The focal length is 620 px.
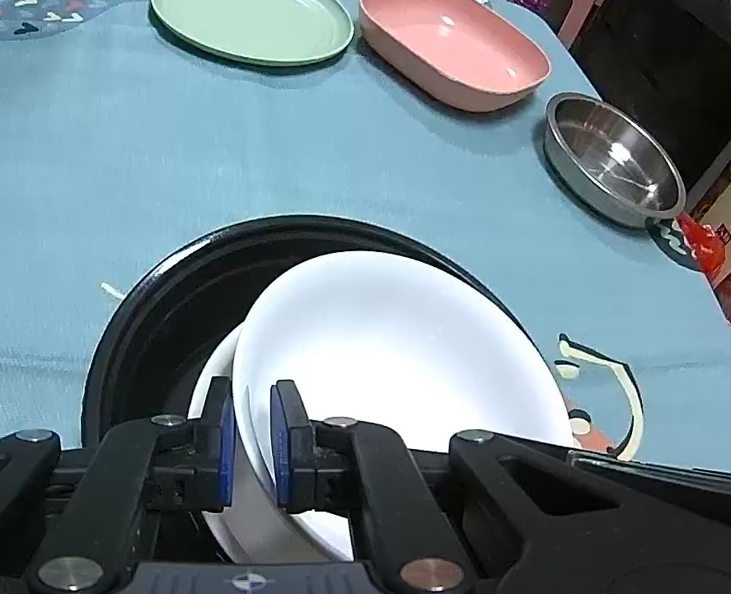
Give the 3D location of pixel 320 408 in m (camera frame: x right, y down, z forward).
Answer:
(-0.012, 0.033, 0.179)

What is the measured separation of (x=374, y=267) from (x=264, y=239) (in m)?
0.06

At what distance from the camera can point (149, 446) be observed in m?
0.10

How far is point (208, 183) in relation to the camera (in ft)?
0.97

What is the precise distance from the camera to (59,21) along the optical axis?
0.34m

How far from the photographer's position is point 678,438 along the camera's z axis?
0.993 ft

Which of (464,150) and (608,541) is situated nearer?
(608,541)

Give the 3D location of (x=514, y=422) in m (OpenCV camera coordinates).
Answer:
(0.048, 0.039, 0.188)

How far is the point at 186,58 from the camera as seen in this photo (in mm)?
348

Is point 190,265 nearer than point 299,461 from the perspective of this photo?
No

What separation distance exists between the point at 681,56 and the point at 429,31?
70.9cm

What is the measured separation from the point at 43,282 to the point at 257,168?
0.418ft

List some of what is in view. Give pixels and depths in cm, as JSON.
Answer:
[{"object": "white plate", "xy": [398, 348], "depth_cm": 19.3}, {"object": "black pan", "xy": [166, 292], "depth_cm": 19.7}]

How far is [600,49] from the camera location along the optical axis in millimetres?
1083

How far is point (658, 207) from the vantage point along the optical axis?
418 millimetres

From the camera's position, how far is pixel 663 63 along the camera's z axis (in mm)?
947

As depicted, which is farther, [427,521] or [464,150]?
[464,150]

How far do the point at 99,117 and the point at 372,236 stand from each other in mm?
169
